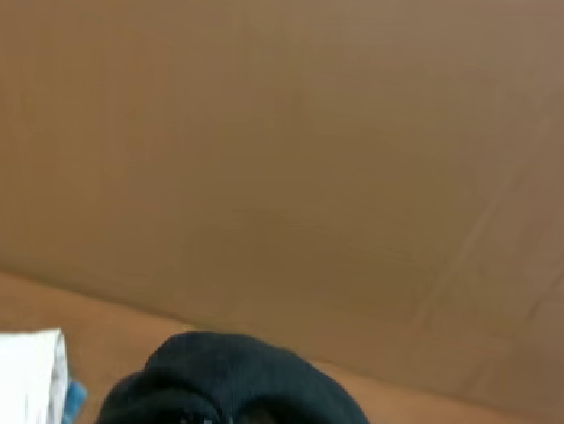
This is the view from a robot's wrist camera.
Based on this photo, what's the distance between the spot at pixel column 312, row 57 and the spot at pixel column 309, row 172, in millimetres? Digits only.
136
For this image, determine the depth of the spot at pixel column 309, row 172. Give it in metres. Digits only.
0.585
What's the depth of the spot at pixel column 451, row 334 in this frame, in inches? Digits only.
27.9
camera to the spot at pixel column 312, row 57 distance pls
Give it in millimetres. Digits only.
513
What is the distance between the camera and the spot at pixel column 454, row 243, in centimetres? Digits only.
62.6
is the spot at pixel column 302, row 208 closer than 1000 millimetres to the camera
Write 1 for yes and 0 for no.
1
